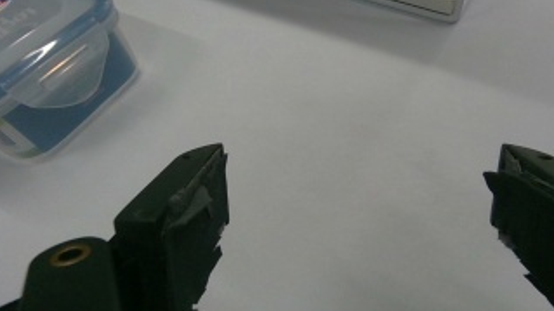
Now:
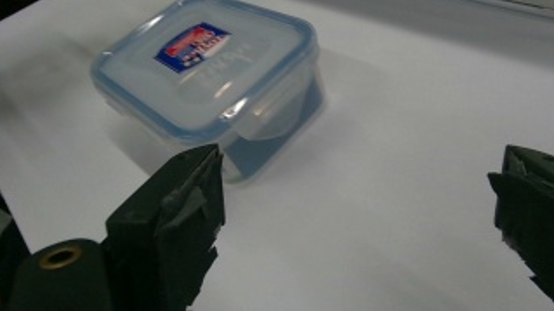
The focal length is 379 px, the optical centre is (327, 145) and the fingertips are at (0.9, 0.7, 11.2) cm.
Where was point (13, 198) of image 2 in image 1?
out of view
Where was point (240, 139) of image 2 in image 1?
[21, 107]
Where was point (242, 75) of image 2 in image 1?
[23, 40]
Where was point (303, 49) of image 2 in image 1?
[94, 15]
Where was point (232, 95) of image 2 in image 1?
[8, 60]
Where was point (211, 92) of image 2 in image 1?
out of view
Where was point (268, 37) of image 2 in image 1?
[57, 1]
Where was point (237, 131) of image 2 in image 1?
[15, 98]
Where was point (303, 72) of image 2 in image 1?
[95, 38]
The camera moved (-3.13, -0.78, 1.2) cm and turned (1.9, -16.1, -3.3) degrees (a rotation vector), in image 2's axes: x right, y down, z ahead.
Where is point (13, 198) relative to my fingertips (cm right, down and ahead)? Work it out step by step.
Same point in image 1: out of view, so can't triangulate
Estimated depth ≈ 24.1 cm
Right of the camera ≈ -20.2 cm
Down from the camera ≈ 3.4 cm
Offset = (right, down, depth) - fingertips = (-20.2, 3.4, 24.1) - (0.9, 0.7, 11.2) = (-21.1, 2.7, 12.9) cm
Between the fingers? no
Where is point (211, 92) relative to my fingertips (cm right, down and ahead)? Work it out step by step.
Same point in image 1: out of view, so can't triangulate
Estimated depth ≈ 17.8 cm
Right of the camera = (x - centre x) * depth / focal length = (211 - 327) * 17.8 / 379 = -5.4 cm
Down from the camera = (y - centre y) * depth / focal length = (92 - 145) * 17.8 / 379 = -2.5 cm
Offset = (right, down, depth) - fingertips = (-5.4, -2.5, 17.8) - (0.9, 0.7, 11.2) = (-6.3, -3.2, 6.6) cm
Between the fingers? no
